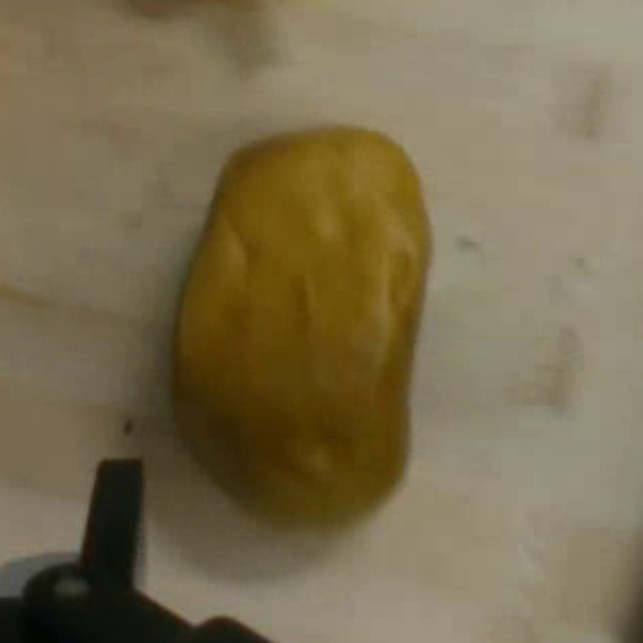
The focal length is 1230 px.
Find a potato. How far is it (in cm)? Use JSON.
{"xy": [299, 310], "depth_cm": 25.9}
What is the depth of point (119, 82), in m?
0.332
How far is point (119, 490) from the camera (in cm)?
15.8
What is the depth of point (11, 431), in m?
0.305
